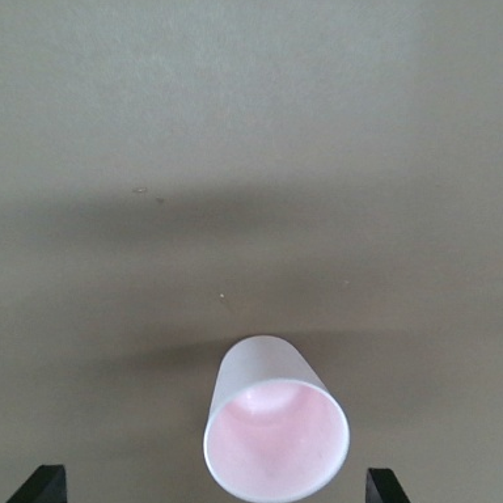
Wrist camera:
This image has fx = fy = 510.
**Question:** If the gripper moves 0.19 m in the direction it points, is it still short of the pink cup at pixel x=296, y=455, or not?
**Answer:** No

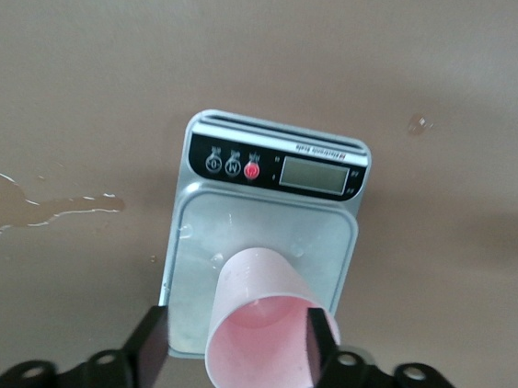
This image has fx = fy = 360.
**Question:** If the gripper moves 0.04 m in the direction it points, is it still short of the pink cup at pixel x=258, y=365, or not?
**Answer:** Yes

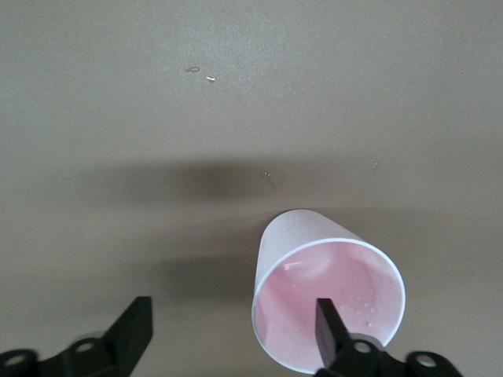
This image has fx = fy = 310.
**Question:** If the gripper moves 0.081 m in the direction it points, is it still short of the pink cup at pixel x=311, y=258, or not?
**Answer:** No

